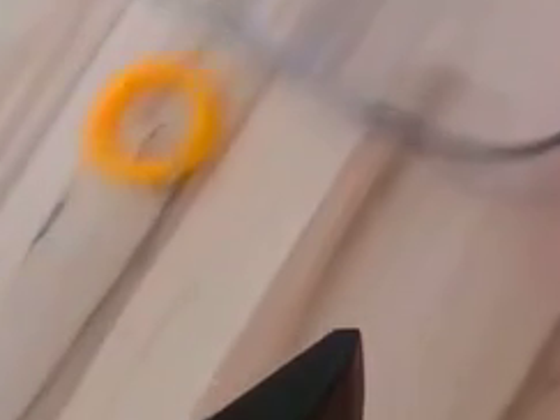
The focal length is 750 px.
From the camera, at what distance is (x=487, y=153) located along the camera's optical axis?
253 millimetres

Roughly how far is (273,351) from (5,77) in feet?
0.528

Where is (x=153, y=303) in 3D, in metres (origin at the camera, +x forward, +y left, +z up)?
(0.289, 0.045, -0.035)

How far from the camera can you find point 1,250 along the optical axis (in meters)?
0.316

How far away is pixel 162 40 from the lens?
1.013ft

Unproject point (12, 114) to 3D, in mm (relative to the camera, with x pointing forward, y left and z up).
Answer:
(327, 103, 38)

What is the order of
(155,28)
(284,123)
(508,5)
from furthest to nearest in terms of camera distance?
1. (155,28)
2. (284,123)
3. (508,5)

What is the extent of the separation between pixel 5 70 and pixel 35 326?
0.347ft

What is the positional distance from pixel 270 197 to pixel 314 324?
4.9 cm

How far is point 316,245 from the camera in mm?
270

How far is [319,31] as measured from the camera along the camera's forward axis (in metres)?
0.285

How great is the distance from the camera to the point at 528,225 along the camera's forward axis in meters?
0.243

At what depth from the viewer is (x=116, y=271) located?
0.297m

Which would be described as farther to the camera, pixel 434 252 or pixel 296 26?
pixel 296 26

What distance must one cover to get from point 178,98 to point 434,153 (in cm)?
10.1

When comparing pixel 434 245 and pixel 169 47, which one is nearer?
pixel 434 245

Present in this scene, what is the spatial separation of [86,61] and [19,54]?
3.1 cm

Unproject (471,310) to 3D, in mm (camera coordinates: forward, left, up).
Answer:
(245, -65, -34)

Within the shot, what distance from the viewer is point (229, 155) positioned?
0.289 m

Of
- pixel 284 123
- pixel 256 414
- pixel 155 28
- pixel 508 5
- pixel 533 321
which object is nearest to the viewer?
pixel 256 414

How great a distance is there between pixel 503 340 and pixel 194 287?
114 millimetres

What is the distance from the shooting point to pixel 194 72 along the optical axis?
11.81 inches

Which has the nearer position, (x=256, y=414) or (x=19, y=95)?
(x=256, y=414)
